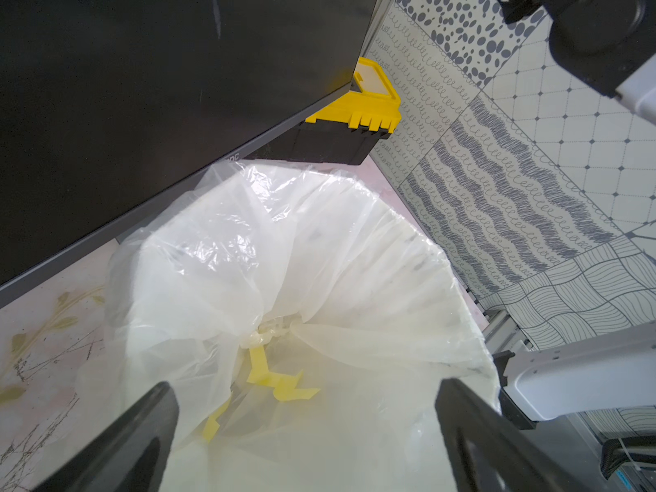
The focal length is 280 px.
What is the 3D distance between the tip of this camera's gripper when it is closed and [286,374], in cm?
27.1

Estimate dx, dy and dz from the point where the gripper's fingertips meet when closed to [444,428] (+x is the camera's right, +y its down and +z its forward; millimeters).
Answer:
(48, 12, 6)

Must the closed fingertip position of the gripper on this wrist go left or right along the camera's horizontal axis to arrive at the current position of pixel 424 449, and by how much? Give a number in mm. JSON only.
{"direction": "right", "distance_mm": 69}

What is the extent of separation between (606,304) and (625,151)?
0.884 ft

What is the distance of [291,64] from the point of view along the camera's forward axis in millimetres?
308

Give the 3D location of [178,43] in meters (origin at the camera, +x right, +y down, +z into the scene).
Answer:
(-0.100, -0.127, 0.174)

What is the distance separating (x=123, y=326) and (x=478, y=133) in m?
0.752

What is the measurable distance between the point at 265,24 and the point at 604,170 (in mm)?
622

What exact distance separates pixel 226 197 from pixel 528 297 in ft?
2.438

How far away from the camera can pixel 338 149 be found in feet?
2.131

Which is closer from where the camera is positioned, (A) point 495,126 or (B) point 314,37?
(B) point 314,37

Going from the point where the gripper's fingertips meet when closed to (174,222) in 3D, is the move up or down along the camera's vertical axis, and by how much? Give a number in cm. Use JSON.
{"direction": "up", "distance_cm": 6.1}

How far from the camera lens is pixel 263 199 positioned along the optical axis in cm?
18.9

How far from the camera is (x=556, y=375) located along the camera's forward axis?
1.086 ft

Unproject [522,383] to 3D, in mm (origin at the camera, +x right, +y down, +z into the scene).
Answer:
(235, 156, 357)

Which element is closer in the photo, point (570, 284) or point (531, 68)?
point (531, 68)

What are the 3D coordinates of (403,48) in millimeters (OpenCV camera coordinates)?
(197, -490, 737)

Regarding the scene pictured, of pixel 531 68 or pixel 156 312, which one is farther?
pixel 531 68

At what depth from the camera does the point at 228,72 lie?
0.754 ft

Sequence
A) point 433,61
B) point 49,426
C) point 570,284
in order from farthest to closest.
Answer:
1. point 433,61
2. point 570,284
3. point 49,426

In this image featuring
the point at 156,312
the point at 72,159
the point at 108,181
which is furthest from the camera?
the point at 108,181

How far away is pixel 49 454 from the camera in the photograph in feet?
0.887

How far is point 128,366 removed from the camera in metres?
0.109

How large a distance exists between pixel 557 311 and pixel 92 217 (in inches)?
32.32

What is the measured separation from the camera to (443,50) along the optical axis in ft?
2.189

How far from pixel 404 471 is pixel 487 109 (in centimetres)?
68.5

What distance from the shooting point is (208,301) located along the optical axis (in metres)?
0.157
